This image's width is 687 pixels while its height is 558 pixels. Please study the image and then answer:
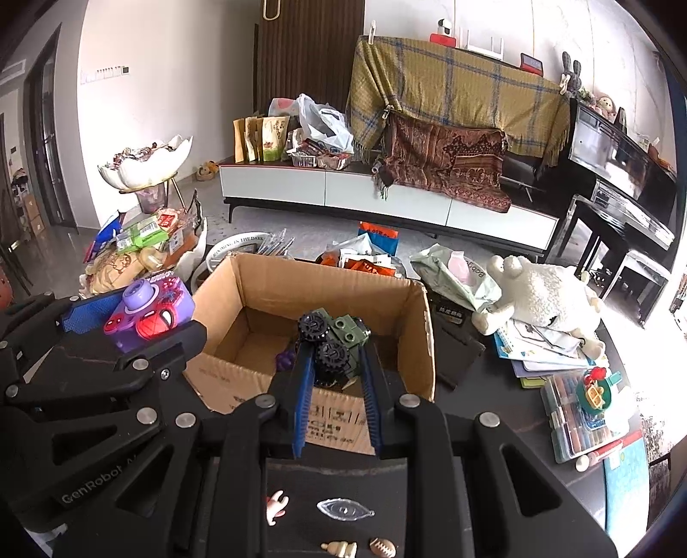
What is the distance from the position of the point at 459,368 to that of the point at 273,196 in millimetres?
1336

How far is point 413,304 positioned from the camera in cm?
27.6

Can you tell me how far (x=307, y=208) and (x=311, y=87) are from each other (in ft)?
2.624

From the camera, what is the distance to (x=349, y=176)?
1.241 m

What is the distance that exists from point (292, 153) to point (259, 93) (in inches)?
26.16

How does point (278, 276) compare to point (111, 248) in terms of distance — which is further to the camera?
point (111, 248)

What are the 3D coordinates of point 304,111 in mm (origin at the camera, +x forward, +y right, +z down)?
(1233, -175, -925)

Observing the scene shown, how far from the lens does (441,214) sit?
1.241 m

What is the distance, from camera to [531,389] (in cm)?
31.5

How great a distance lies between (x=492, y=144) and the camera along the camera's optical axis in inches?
43.72

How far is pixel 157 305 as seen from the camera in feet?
0.369

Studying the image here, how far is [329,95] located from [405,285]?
153.0cm

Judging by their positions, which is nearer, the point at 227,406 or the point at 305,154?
the point at 227,406

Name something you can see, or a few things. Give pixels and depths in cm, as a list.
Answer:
- cardboard box (262, 275): 31.0 cm
- green wheeled toy (337, 343): 11.3 cm

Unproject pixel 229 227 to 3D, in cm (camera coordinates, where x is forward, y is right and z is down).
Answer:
(155.0, -67.8, -33.0)

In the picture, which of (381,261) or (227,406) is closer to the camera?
(227,406)

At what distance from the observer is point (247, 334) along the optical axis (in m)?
0.365

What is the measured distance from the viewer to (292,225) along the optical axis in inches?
60.41
